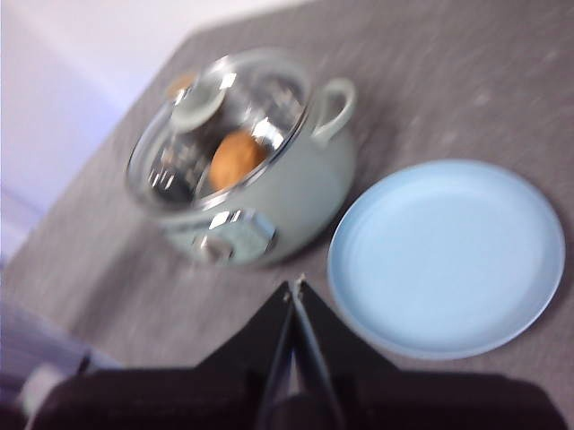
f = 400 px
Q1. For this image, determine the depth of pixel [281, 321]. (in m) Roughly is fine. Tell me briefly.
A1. 0.10 m.

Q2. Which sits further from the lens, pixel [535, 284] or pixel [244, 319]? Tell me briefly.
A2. Farther: pixel [244, 319]

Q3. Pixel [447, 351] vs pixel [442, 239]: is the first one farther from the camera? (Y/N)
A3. N

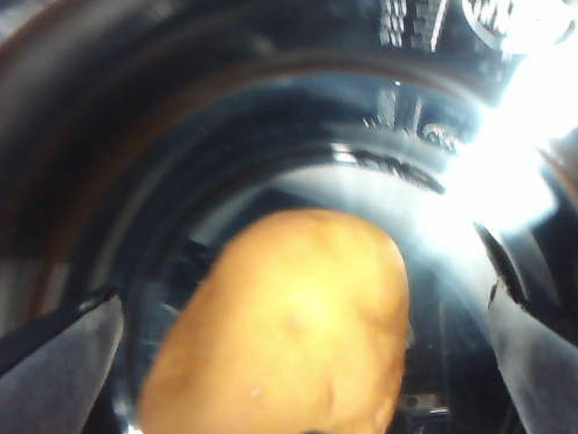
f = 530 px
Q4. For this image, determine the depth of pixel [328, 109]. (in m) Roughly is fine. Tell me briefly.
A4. 0.19 m.

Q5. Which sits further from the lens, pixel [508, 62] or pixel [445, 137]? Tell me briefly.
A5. Farther: pixel [445, 137]

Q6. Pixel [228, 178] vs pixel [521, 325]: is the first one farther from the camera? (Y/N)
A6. Y

